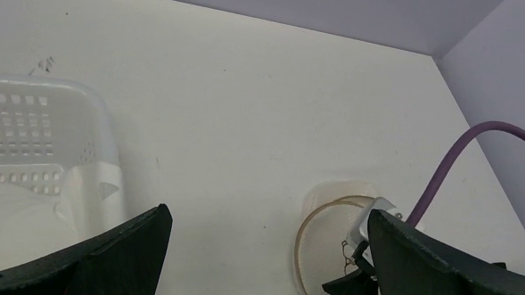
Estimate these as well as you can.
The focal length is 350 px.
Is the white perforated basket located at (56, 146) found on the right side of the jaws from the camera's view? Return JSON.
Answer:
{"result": false}
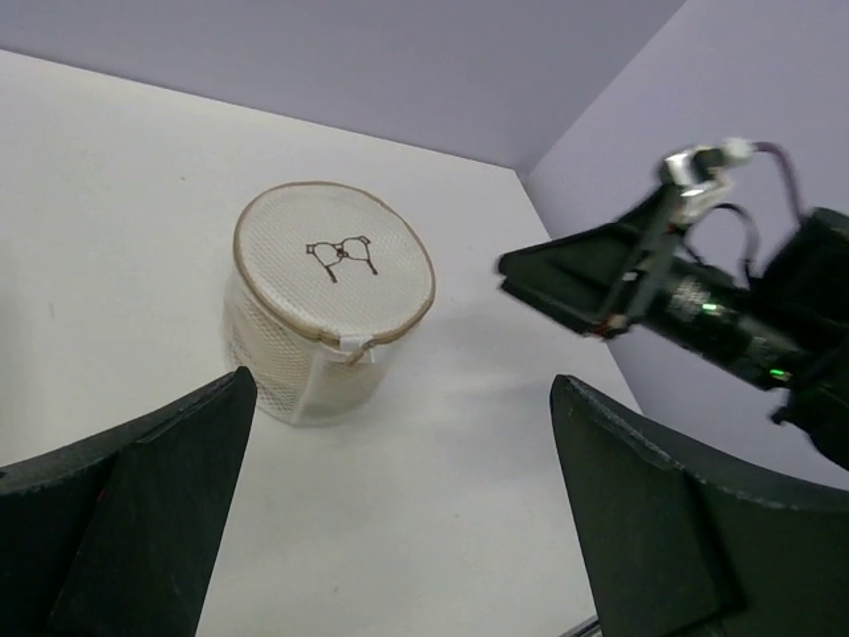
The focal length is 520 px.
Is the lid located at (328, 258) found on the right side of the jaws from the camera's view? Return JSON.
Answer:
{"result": false}
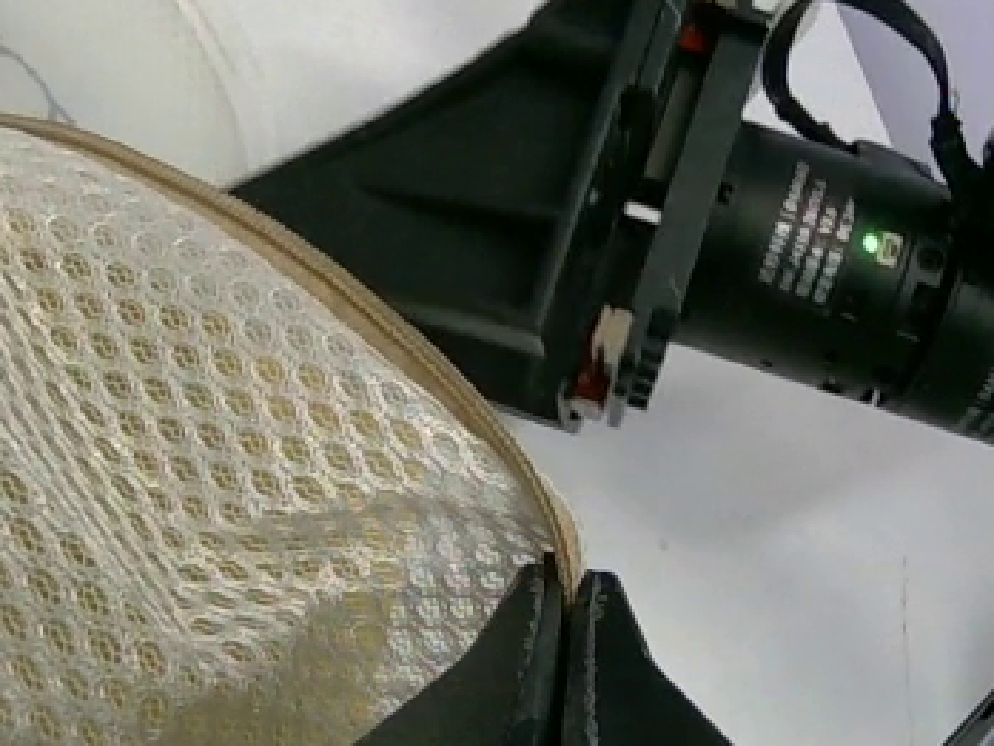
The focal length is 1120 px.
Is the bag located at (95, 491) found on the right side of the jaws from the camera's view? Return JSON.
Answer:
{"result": false}
